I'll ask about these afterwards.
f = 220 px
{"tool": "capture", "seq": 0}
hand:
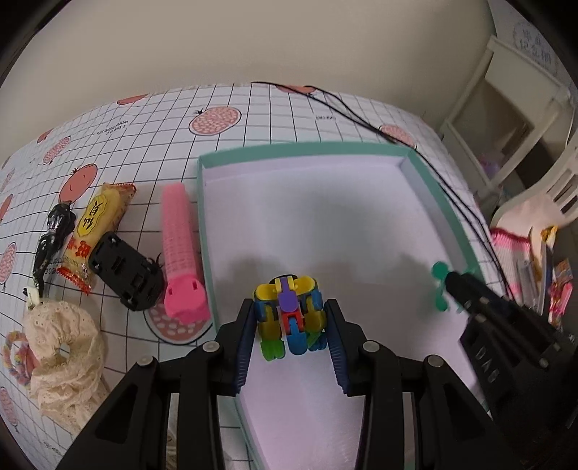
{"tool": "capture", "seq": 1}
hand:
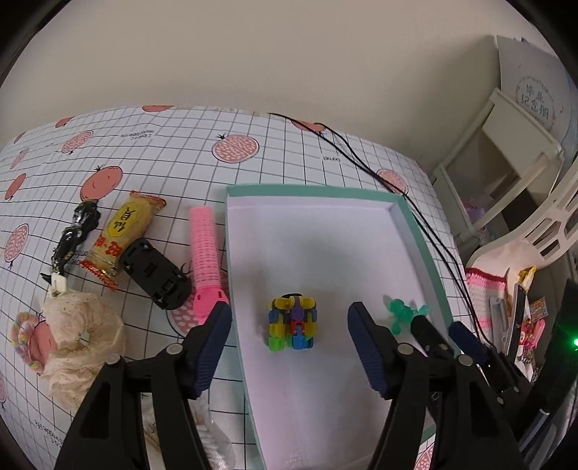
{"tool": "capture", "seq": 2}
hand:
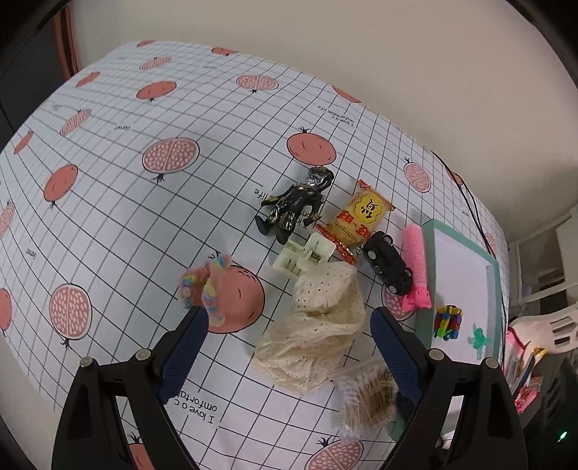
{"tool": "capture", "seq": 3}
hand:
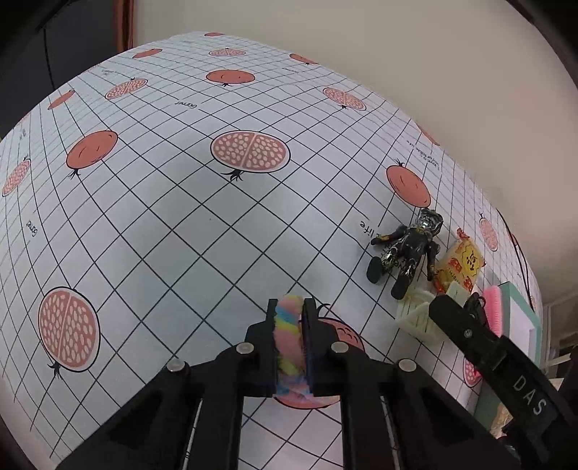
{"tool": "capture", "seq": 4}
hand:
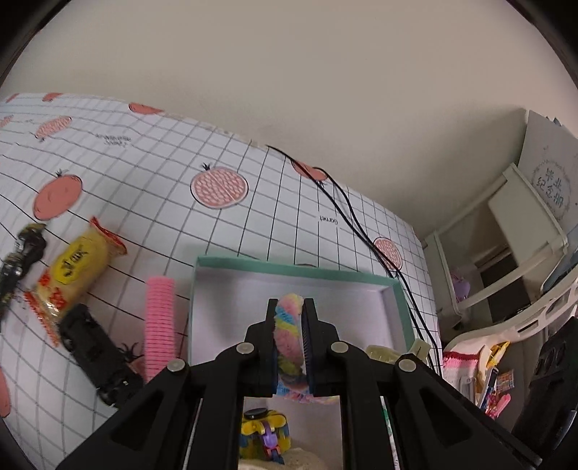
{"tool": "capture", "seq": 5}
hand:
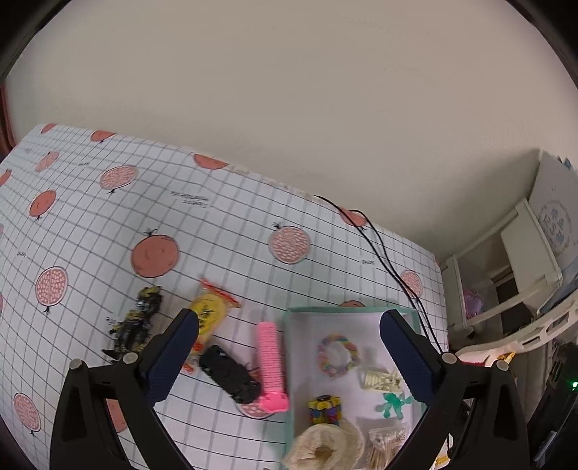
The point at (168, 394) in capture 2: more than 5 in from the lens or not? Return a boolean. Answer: false
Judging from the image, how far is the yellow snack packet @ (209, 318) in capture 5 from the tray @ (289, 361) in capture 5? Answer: about 3.9 in
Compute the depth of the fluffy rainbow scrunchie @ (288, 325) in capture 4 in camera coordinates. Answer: about 3.9 in
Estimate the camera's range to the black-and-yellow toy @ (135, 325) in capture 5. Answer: about 7.2 in
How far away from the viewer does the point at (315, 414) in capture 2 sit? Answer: about 6.8 in
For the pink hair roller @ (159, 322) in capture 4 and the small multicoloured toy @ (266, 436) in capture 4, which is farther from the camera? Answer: the pink hair roller
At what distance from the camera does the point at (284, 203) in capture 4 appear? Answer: about 10.6 in
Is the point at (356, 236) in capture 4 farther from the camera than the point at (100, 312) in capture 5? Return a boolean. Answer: true
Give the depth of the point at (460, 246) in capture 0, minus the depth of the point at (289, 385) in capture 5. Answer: -1.4 in
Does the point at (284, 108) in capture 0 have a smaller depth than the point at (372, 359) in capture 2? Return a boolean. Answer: false
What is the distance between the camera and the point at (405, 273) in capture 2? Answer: about 8.6 in
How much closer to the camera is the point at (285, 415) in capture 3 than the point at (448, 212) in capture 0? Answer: 3.0 in
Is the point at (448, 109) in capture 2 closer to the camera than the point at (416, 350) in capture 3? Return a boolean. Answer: false
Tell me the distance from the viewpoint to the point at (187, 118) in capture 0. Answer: about 9.1 in
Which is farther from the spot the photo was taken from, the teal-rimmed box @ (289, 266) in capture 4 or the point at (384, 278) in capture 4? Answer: the point at (384, 278) in capture 4
